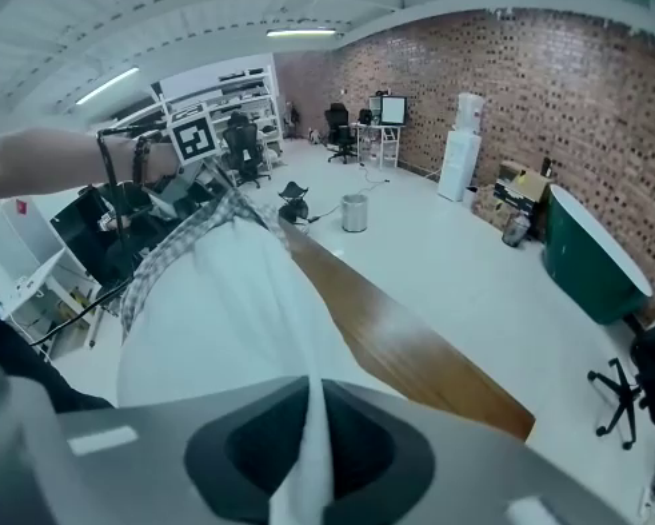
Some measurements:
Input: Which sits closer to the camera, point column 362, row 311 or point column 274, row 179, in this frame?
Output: point column 362, row 311
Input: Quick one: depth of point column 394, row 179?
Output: 2.80 m
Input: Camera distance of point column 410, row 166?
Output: 3.03 m
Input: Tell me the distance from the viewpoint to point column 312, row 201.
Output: 2.44 m
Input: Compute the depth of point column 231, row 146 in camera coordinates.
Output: 2.66 m
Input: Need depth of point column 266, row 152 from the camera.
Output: 3.30 m
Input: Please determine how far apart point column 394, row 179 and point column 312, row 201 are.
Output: 1.28 m
